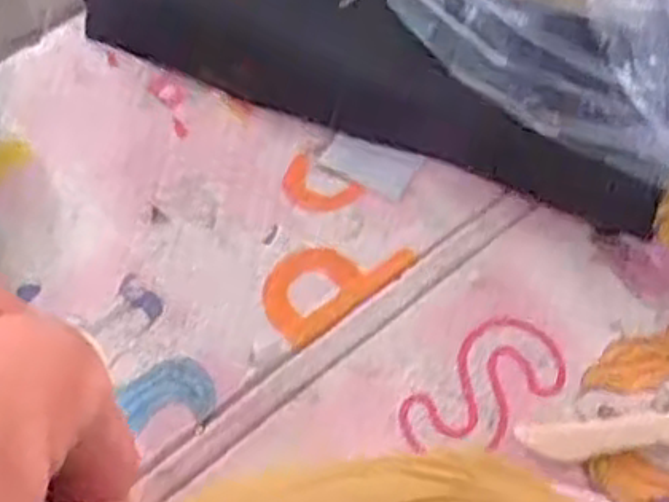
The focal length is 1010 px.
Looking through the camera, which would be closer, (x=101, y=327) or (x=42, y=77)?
(x=101, y=327)

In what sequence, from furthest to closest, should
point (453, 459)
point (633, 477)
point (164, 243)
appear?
1. point (164, 243)
2. point (633, 477)
3. point (453, 459)

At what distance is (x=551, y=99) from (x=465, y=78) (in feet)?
0.237

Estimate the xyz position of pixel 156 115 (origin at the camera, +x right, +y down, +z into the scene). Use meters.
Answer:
(-0.146, -0.111, 0.839)

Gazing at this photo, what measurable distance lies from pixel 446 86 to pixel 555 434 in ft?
0.966

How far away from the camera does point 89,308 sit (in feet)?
2.496

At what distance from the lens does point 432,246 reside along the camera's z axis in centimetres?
77.9

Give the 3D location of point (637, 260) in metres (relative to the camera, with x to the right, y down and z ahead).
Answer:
(0.234, 0.007, 0.764)

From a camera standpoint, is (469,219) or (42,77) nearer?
(469,219)

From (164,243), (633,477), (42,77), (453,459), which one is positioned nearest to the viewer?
(453,459)

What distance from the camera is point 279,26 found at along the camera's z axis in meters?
0.879

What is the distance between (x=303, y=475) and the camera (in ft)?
1.081

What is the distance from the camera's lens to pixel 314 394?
710 mm

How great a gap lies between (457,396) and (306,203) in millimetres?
190

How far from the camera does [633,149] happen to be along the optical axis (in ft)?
2.490

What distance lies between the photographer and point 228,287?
29.52 inches

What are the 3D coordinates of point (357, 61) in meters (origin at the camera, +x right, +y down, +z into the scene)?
(0.020, -0.160, 0.853)

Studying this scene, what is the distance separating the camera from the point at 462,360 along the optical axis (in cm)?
73.6

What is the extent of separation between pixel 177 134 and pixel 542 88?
298 millimetres

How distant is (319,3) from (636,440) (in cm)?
44.4

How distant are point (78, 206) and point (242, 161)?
0.434ft

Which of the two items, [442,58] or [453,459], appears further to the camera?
[442,58]

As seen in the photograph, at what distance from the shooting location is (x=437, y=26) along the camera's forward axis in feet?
2.748
